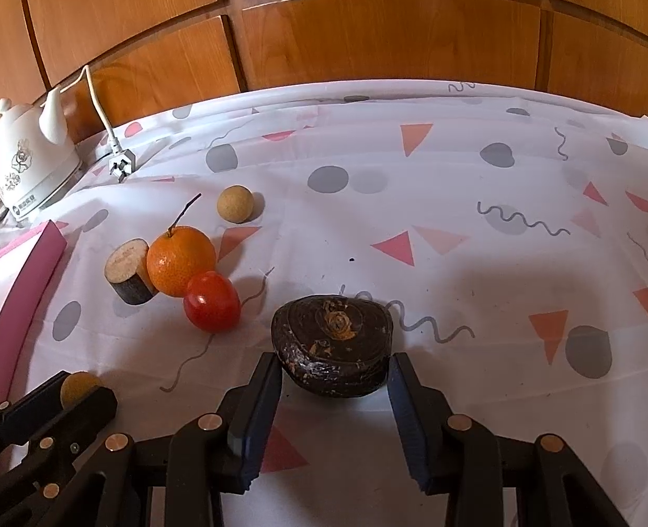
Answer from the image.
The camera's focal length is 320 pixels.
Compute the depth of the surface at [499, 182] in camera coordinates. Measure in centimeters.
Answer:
roughly 20.7 cm
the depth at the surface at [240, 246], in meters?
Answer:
roughly 0.196 m
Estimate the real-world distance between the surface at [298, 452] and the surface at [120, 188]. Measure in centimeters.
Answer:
roughly 28.2 cm
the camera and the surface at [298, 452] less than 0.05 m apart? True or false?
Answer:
false
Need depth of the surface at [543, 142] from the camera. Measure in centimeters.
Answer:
roughly 21.2 cm
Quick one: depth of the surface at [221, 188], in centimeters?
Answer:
roughly 24.4 cm
